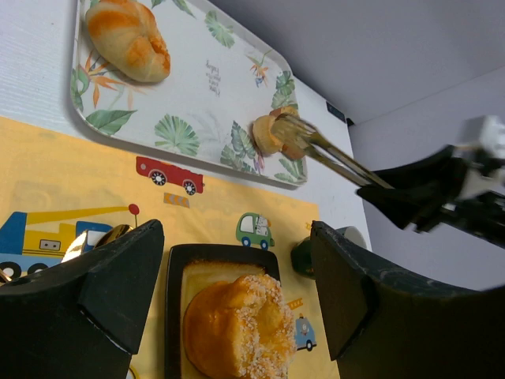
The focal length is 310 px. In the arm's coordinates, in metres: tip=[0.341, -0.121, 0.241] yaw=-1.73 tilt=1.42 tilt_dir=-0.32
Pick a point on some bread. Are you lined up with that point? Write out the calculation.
Bread: at (125, 35)
Spot straight below the gripper: (66, 283)
Gap right in the image ≈ -0.026 m (measured parallel to the ground, though from here the point appears right of the landing spot)
Gap up in the image ≈ 0.264 m
Image right, in the arm's axes = (cos(yaw), sin(yaw)) = (cos(-1.73), sin(-1.73)) = (-0.159, -0.987)
Image up, in the arm's axes = (-sin(yaw), cos(yaw)) = (0.987, -0.159)
Move = gap right · image right + gap up · image up = -0.026 · (-0.159, -0.987) + 0.264 · (0.987, -0.159) = (0.265, -0.016) m
Goal = tip + move = (0.341, -0.121) + (0.265, -0.016) = (0.606, -0.137) m
Distance to move = √(0.265² + (-0.016)²) = 0.265 m
Lined up (within 0.02 m)? 0.265 ≥ 0.02, so no
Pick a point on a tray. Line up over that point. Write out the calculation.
Tray: at (229, 78)
Spot straight below the gripper: (66, 283)
Gap right in the image ≈ 0.164 m
Gap up in the image ≈ 0.371 m
Image right, in the arm's axes = (cos(yaw), sin(yaw)) = (cos(-1.73), sin(-1.73)) = (-0.159, -0.987)
Image up, in the arm's axes = (-sin(yaw), cos(yaw)) = (0.987, -0.159)
Move = gap right · image right + gap up · image up = 0.164 · (-0.159, -0.987) + 0.371 · (0.987, -0.159) = (0.340, -0.221) m
Goal = tip + move = (0.341, -0.121) + (0.340, -0.221) = (0.681, -0.342) m
Distance to move = √(0.340² + (-0.221)²) = 0.406 m
Lined up before the move (within 0.02 m)? 0.406 ≥ 0.02, so no
